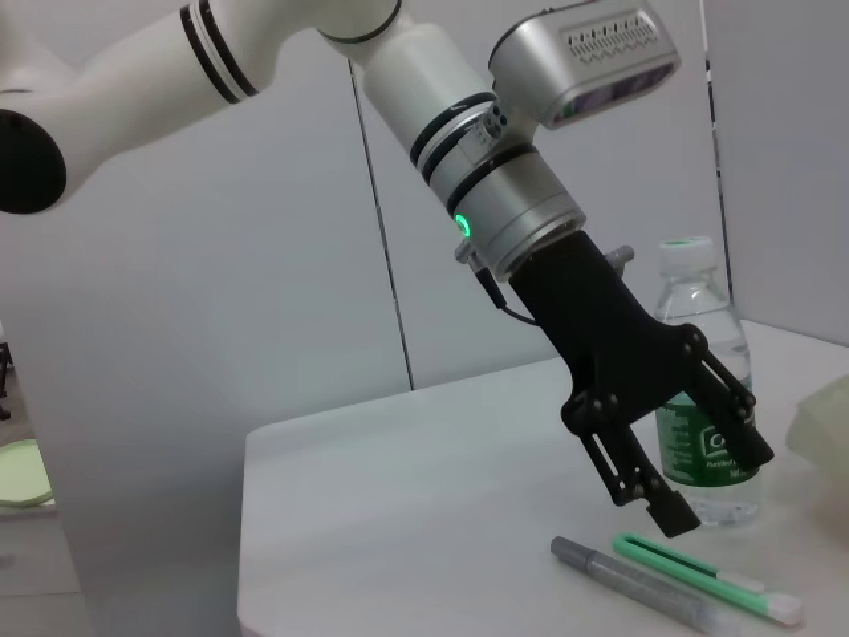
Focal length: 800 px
The range from the camera to the bottle is 49.0 cm.
The distance separating the bottle near (723, 494) and the cap near (691, 255) is roughly 14.6 cm.
A grasp on the cap near (691, 255) requires a jaw opening of about 2.1 cm.
The real-world length of the cap near (691, 255) comes to approximately 3.1 cm.
The depth of the cap near (691, 255) is 47.4 cm.
